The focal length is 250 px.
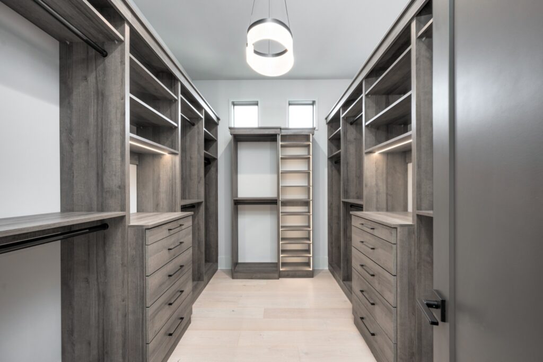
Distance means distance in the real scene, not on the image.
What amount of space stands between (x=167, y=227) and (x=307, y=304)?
1.83 meters

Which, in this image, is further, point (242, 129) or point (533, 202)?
point (242, 129)

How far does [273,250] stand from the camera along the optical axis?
13.6ft

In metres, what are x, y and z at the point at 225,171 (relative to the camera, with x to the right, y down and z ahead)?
(-0.77, -0.16, 4.16)

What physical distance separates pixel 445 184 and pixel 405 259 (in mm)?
1150

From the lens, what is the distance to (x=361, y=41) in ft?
10.2

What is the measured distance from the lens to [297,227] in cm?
382

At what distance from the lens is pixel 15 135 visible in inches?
51.6

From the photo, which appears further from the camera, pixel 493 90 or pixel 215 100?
pixel 215 100

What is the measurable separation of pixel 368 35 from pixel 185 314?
359 cm

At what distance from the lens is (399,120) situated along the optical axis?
2.43 metres

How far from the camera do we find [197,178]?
10.6ft

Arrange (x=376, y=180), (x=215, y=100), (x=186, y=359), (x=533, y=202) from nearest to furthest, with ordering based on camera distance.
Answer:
(x=533, y=202) → (x=186, y=359) → (x=376, y=180) → (x=215, y=100)

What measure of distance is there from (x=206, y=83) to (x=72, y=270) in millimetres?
3438

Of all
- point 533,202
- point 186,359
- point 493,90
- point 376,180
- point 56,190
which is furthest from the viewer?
point 376,180

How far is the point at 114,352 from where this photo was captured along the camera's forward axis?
157cm

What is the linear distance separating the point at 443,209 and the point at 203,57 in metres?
3.58

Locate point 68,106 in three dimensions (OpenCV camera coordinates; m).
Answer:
(-1.27, -0.46, 1.58)

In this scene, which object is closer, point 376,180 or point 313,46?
point 376,180

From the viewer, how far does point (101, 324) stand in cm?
157

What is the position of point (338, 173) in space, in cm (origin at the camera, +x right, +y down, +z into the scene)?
(107, -12, 402)

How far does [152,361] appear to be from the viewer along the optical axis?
164 cm

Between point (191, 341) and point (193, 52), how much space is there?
130 inches
